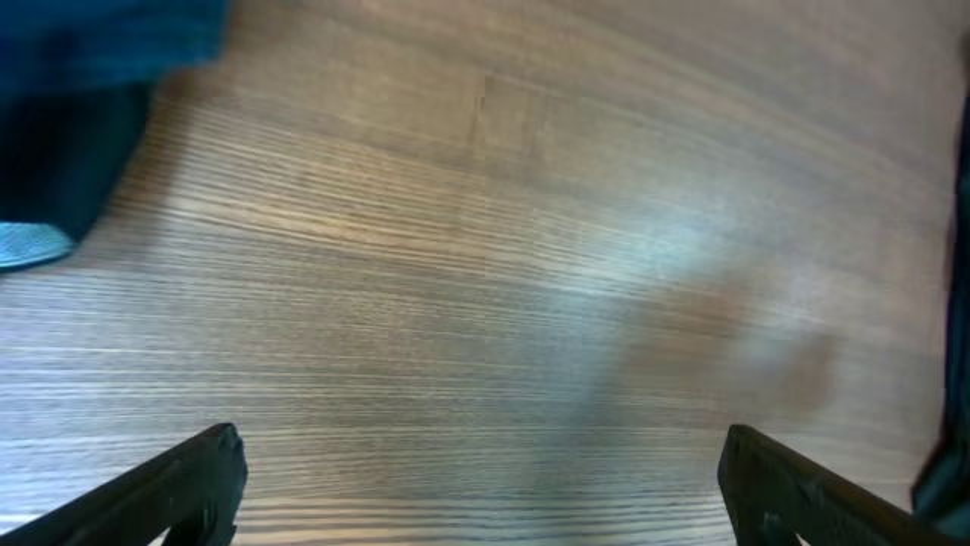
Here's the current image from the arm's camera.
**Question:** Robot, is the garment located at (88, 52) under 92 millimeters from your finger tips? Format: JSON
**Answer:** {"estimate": false}

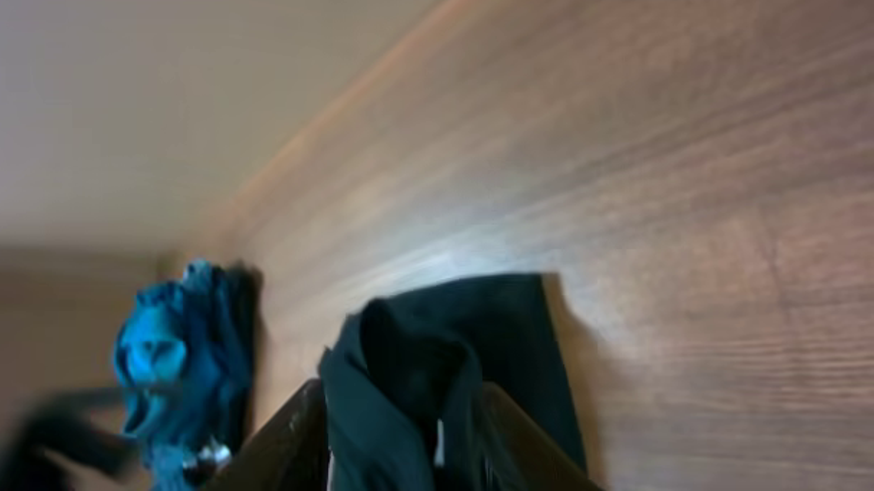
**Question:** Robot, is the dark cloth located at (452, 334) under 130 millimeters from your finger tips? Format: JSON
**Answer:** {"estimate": false}

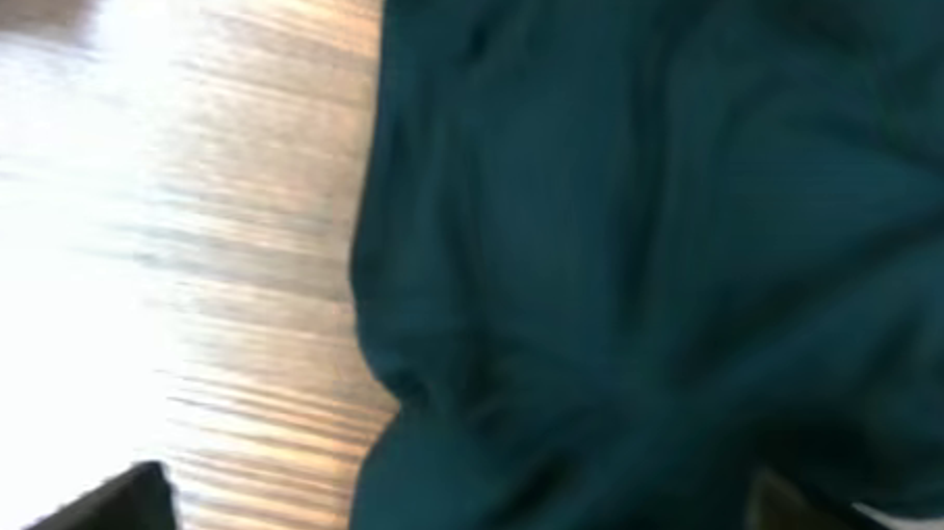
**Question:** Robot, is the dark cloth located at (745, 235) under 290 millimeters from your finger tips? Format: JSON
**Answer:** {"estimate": true}

